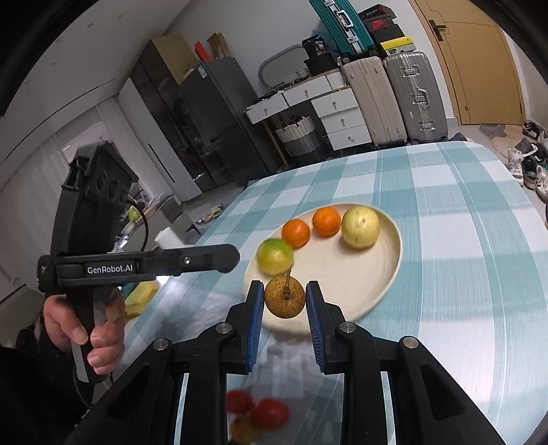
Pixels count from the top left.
Q: Give the pixel coordinates of the brown speckled fruit.
A: (x=285, y=299)
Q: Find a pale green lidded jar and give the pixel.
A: pale green lidded jar not found
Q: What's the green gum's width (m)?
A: not in view
